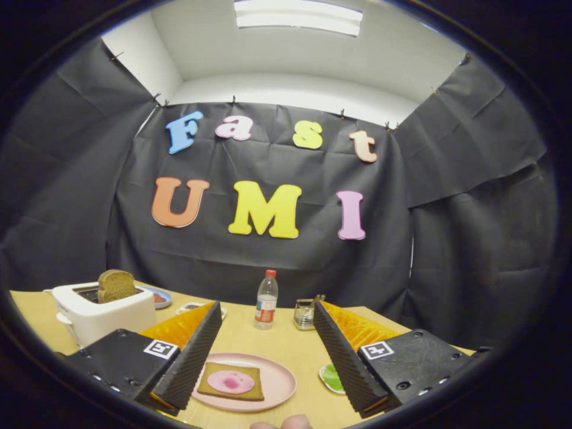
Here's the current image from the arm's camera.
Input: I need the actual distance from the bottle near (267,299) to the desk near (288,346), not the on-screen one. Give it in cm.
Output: 17.7
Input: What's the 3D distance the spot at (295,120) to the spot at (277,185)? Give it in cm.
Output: 58.8
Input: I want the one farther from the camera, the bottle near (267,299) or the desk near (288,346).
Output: bottle
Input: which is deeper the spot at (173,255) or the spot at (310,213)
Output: spot at (310,213)
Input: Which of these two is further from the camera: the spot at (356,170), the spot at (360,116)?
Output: spot at (360,116)
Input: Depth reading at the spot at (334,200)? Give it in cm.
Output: 105.3
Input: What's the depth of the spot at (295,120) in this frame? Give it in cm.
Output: 117.0
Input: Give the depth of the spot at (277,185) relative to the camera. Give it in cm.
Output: 103.0
